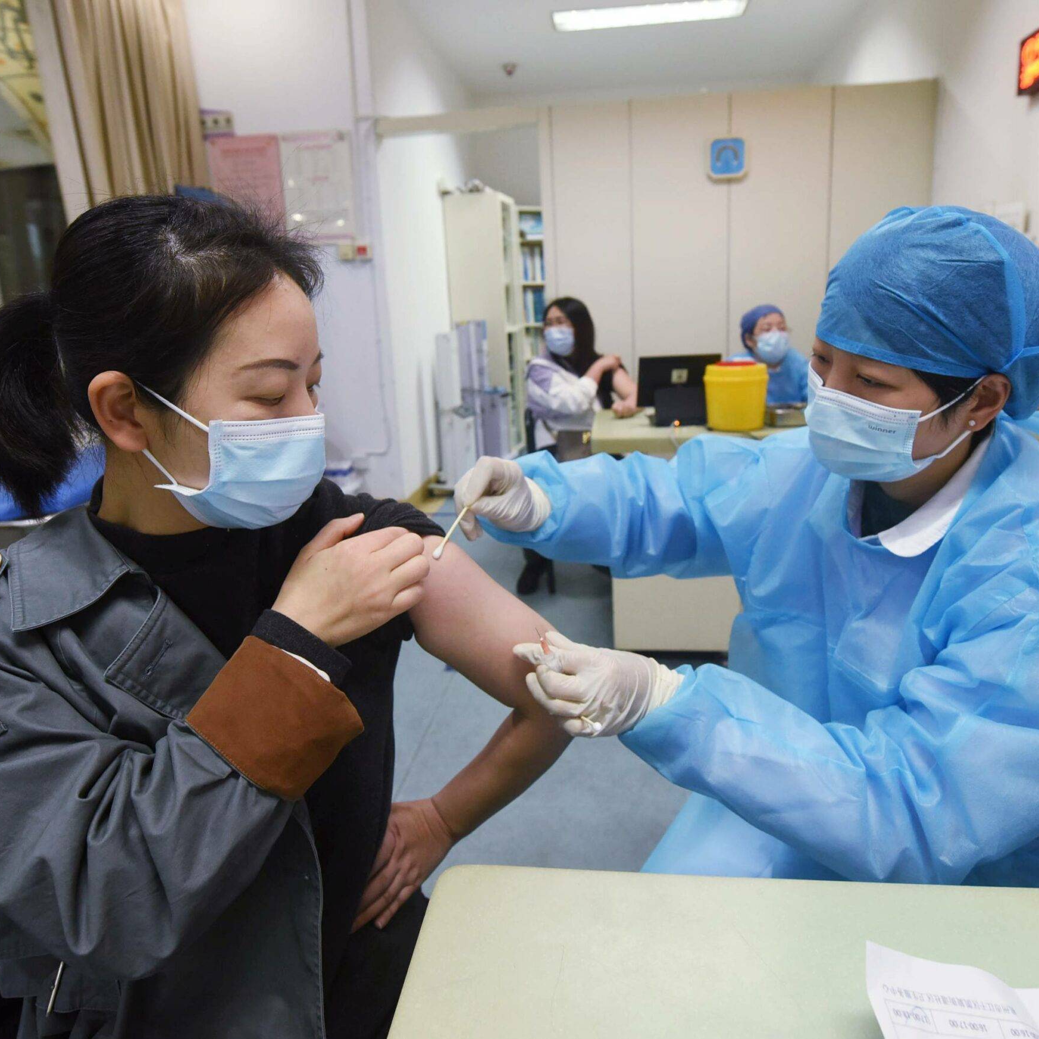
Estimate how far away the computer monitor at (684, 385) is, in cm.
329.8
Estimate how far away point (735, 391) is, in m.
2.693
